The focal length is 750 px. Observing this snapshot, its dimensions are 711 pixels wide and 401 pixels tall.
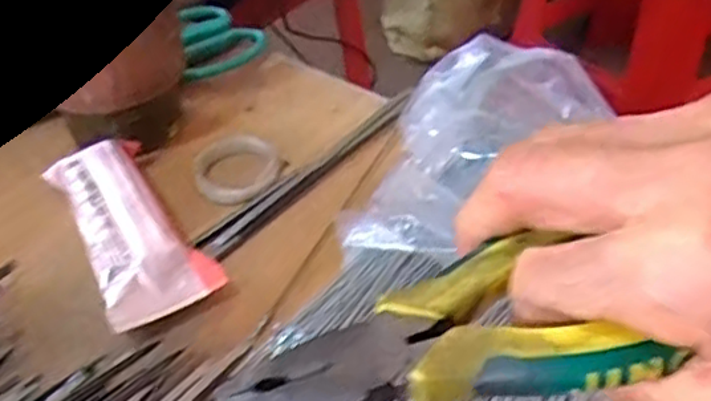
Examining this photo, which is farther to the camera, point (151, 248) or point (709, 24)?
point (709, 24)

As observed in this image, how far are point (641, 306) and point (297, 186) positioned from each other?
0.894 ft

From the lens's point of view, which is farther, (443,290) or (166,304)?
(166,304)

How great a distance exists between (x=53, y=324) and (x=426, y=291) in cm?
21.9

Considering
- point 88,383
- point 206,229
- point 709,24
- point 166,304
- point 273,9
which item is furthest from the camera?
point 709,24

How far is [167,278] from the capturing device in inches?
13.70

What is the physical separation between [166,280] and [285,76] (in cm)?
19.6

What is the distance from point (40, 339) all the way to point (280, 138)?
19.0 centimetres

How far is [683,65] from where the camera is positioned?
1.360 m

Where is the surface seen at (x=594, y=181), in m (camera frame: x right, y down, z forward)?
(0.056, -0.005, 0.177)

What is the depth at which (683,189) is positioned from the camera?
0.533 feet

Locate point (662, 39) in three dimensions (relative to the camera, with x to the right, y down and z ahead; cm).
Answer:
(54.2, -28.4, 133.0)

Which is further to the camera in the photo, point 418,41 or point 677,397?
point 418,41

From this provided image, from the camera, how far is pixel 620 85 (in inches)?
56.52

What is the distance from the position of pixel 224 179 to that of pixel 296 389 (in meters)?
0.243

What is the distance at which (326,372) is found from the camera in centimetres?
18.4

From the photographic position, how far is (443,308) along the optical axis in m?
0.192

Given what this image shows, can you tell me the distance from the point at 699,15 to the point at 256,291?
1.198m

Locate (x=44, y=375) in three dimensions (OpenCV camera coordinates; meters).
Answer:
(-0.131, 0.073, 0.317)

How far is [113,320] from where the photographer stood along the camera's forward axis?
1.090 ft

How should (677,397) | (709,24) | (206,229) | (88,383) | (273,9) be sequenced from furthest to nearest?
(709,24) → (273,9) → (206,229) → (88,383) → (677,397)

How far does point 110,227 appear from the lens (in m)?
0.361

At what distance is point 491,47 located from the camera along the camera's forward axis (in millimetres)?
367
